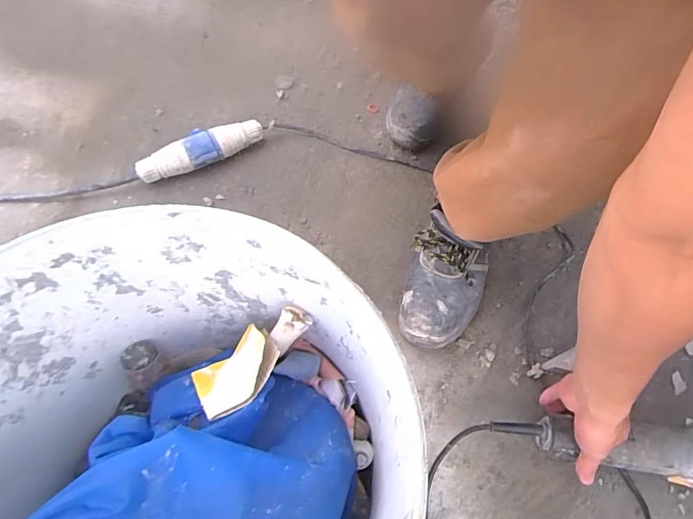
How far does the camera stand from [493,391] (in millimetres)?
557

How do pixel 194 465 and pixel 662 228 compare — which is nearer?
pixel 662 228

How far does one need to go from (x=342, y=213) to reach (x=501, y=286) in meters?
0.273

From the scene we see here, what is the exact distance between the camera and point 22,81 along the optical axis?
810mm

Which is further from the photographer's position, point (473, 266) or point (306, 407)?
point (473, 266)

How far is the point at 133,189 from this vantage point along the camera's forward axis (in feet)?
2.371

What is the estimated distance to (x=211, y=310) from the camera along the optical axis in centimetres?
41.5

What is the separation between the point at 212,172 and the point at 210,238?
0.461 m

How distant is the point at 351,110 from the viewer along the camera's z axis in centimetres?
79.9

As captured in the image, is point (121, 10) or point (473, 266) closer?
point (473, 266)

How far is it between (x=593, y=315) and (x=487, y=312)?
0.291 metres

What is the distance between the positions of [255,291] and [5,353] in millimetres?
166

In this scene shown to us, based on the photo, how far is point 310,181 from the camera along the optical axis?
734 millimetres

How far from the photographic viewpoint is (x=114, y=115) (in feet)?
2.542

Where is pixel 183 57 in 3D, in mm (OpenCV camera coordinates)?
(-299, -377, 850)

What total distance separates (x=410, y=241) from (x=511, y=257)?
161 millimetres

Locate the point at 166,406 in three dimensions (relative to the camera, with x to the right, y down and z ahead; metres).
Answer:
(-0.144, 0.119, 0.370)

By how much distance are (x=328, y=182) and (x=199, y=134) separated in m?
0.213

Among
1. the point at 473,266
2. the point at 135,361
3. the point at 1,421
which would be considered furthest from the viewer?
the point at 473,266

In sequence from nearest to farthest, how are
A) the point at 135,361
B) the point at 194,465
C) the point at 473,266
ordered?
the point at 194,465 → the point at 135,361 → the point at 473,266

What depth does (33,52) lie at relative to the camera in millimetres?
848

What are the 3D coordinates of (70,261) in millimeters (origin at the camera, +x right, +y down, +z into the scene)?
(-177, 1, 304)

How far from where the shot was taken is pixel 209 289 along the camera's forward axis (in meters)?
0.381
